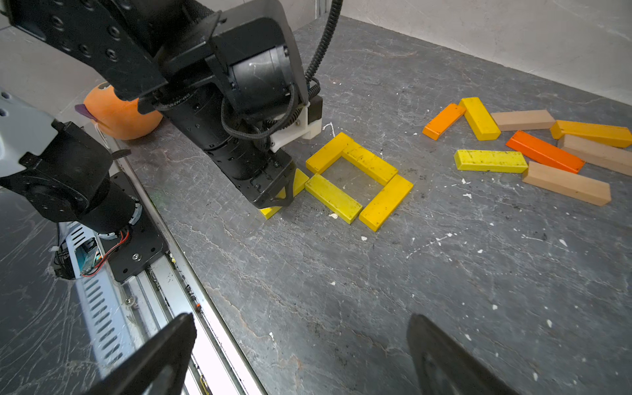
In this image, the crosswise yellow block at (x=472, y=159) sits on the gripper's right.
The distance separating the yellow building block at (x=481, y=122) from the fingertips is 448 mm.
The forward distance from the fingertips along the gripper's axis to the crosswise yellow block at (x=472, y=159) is 267 mm.
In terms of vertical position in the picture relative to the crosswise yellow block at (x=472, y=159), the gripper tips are further down.
